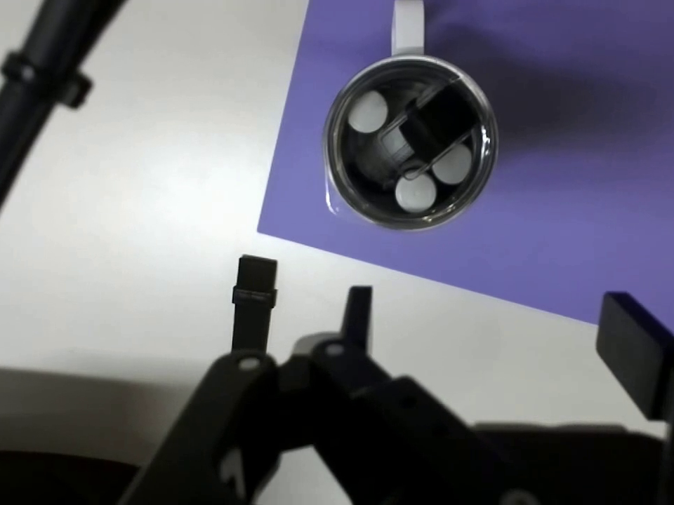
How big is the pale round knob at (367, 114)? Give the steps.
True size ≈ 2.0 cm
Opposite edges: (359, 131), (378, 93)
Size in pixels = √((378 - 359)² + (131 - 93)²) = 42 px
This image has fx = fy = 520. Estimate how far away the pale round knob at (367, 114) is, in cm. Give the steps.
Distance from the camera = focal length × true size / size in pixels = 520 × 2.0 / 42 = 24.8 cm
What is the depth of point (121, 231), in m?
0.363
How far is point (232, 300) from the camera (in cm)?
38.0
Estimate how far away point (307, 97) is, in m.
0.341
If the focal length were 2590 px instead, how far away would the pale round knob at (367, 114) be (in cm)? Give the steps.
Distance from the camera = focal length × true size / size in pixels = 2590 × 2.0 / 42 = 123.3 cm
